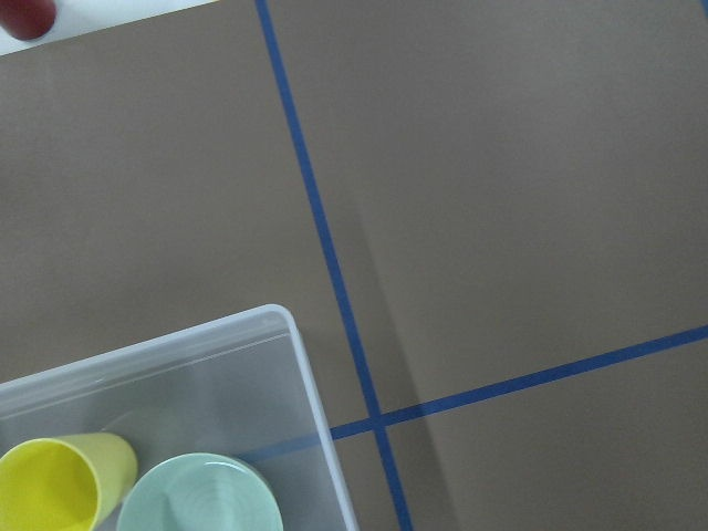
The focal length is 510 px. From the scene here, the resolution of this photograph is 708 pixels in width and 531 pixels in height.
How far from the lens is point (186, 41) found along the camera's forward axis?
0.47 metres

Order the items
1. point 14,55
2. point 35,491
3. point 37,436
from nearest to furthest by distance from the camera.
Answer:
point 35,491, point 37,436, point 14,55

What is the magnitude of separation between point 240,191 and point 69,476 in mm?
262

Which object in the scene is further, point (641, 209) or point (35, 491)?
point (641, 209)

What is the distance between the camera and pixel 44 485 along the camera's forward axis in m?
0.38

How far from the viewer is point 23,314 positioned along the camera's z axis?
1.405 feet

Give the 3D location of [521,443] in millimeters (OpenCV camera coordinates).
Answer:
(133, 139, 411)

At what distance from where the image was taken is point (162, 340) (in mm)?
324

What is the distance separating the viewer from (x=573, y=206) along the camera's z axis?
0.44m

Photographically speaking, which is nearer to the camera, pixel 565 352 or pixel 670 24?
pixel 565 352

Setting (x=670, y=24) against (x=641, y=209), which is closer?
(x=641, y=209)

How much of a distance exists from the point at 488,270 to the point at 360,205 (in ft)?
0.40

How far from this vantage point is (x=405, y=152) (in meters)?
0.45

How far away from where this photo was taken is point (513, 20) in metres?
0.47

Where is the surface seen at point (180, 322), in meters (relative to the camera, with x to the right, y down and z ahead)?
(-0.144, 0.045, 0.426)

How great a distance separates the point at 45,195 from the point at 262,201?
7.40 inches

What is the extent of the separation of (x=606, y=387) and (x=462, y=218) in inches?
7.10

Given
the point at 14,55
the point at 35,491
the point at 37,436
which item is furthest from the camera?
the point at 14,55

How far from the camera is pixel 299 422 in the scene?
0.41m

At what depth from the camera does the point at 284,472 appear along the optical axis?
40.8 cm

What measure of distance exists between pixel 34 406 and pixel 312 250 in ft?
0.85

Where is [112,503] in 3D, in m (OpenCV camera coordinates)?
(-0.167, 0.162, 0.354)

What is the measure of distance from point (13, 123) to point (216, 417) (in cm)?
31.6
